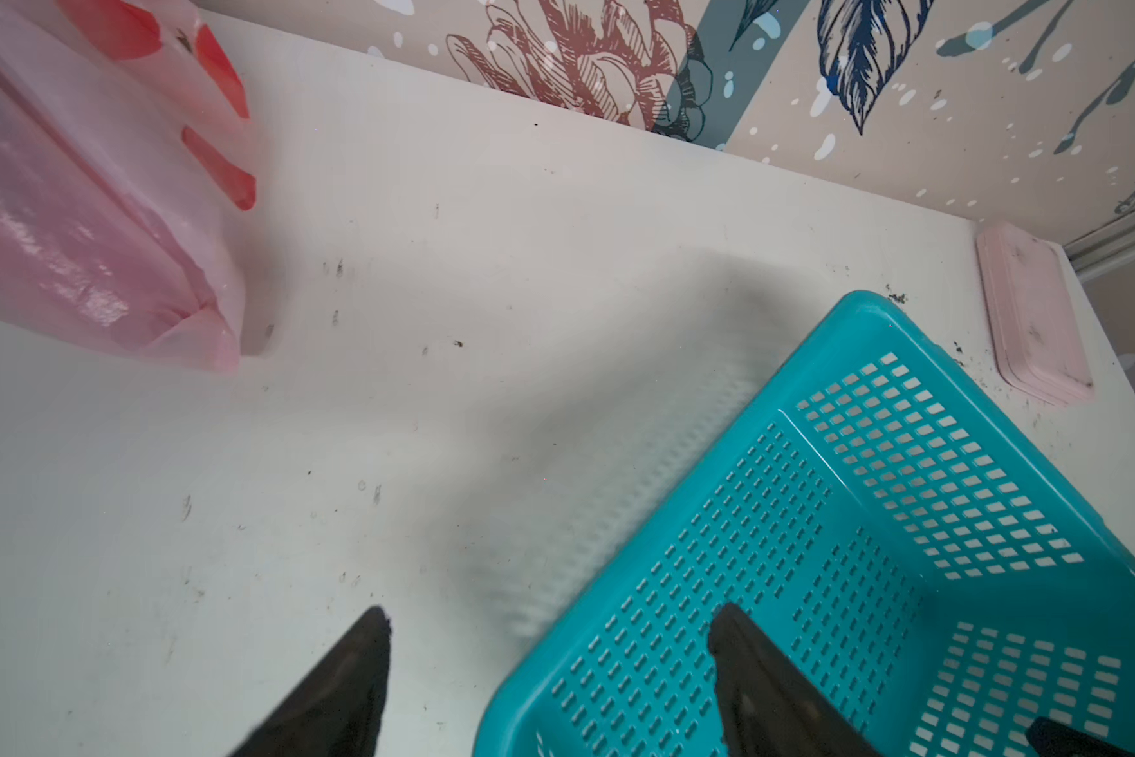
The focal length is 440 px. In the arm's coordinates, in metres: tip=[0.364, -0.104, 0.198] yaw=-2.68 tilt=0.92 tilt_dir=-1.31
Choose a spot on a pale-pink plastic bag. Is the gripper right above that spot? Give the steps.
Pale-pink plastic bag: at (68, 233)
Going straight down, the gripper lands at: (464, 604)
Gap right in the picture ≈ -0.192 m
Gap up in the picture ≈ 0.141 m
Picture right, in the arm's axes = (cos(yaw), sin(yaw)) = (cos(-2.68), sin(-2.68)) = (-0.895, -0.445)
Picture up, in the arm's axes = (-sin(yaw), cos(yaw)) = (0.445, -0.895)
Move = gap right * picture right + gap up * picture up = -0.192 * (-0.895, -0.445) + 0.141 * (0.445, -0.895) = (0.235, -0.041) m
Goal = tip + move = (0.364, -0.104) + (0.235, -0.041) = (0.599, -0.145) m
Distance to move = sqrt(0.235^2 + (-0.041)^2) = 0.239 m
Lined up (within 0.02 m)? 0.239 >= 0.02, so no
